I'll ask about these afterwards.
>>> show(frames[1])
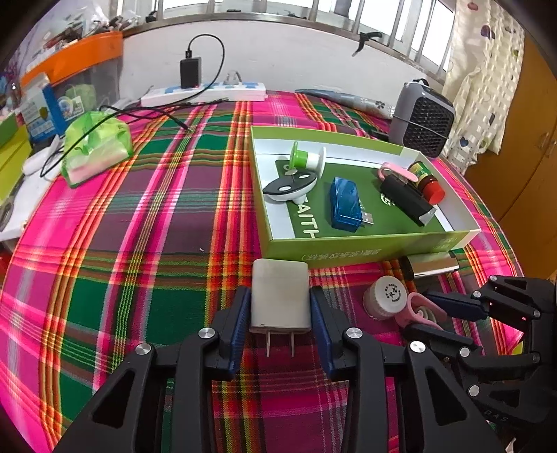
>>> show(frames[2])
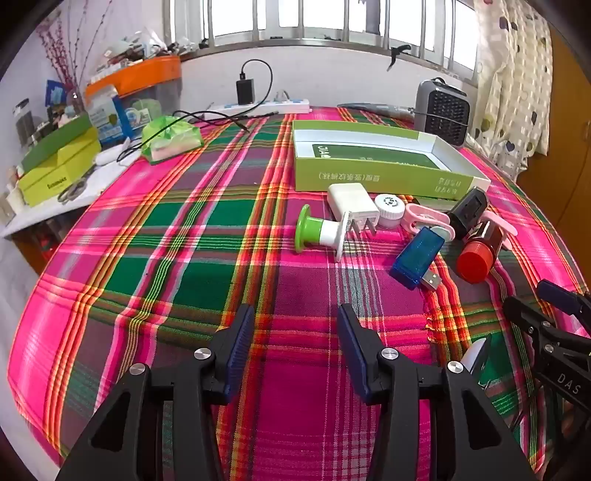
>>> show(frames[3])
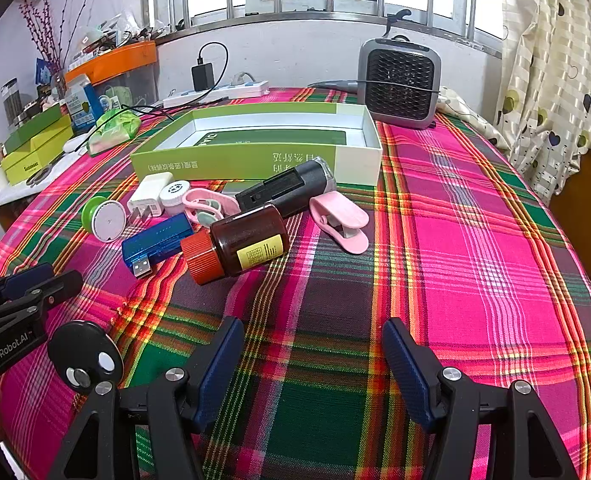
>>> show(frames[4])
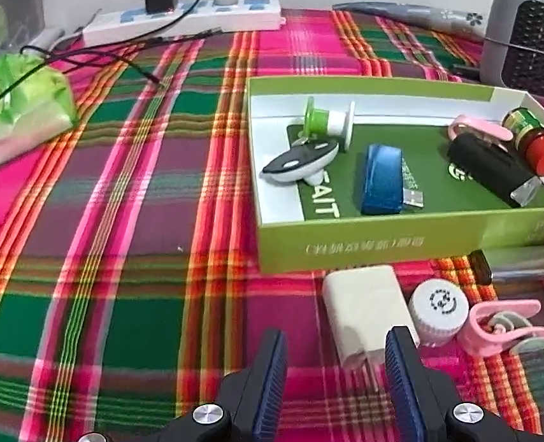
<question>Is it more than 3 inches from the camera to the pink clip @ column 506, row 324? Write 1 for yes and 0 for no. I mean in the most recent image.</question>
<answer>1</answer>
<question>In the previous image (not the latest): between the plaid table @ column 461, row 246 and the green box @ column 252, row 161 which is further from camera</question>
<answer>the green box</answer>
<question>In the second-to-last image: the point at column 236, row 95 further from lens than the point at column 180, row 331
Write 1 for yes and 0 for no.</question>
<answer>1</answer>
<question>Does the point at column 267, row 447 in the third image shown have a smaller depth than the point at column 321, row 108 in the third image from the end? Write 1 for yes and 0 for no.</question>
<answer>1</answer>
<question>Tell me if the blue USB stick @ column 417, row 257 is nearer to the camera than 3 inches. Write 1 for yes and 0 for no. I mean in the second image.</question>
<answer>0</answer>
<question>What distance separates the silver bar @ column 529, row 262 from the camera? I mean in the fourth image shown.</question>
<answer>roughly 7.2 inches</answer>
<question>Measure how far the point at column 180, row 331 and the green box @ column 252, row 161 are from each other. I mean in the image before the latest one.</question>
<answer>roughly 5.7 inches</answer>
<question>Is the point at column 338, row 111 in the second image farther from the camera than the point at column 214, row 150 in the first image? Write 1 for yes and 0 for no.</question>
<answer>1</answer>
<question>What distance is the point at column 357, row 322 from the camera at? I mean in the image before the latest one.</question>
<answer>roughly 4.8 inches</answer>
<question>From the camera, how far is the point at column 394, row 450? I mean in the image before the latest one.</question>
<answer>roughly 2.9 inches</answer>
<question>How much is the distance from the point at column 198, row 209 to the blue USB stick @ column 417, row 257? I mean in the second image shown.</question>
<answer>roughly 7.4 inches</answer>
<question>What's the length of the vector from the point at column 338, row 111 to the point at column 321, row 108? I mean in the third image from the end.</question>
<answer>roughly 1.9 inches</answer>
